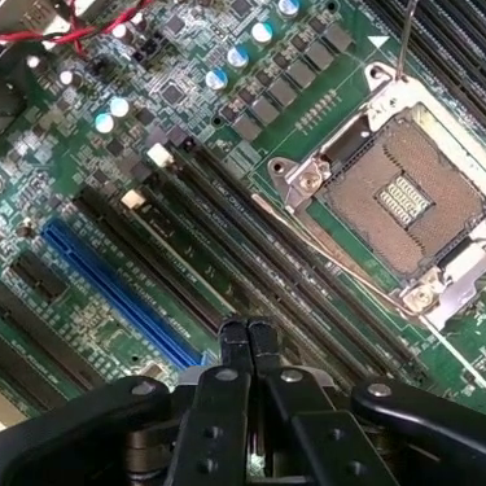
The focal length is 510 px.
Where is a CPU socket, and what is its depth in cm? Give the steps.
Position in the image: (414, 193)
Opposite edges: (363, 241), (475, 133)
Apparent size = √((475 - 363)² + (241 - 133)²) = 156 px
Actual size ≈ 6.5 cm
Distance = focal length · actual size / apparent size = 510 · 6.5 / 156 = 21.2 cm
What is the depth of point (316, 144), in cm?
21.6
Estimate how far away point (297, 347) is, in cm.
21.3
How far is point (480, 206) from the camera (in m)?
0.213
